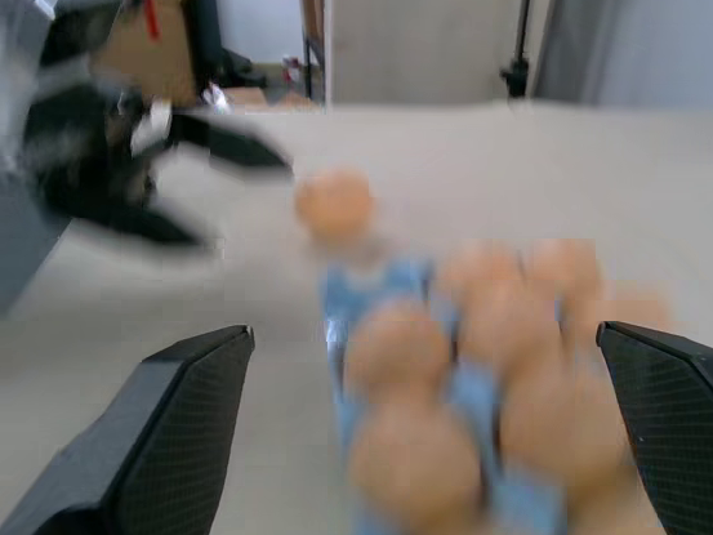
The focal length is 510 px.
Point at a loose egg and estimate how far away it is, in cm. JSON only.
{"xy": [335, 204], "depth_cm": 31.7}
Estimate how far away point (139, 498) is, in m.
0.06
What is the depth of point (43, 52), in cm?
19.9
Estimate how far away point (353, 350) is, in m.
0.19
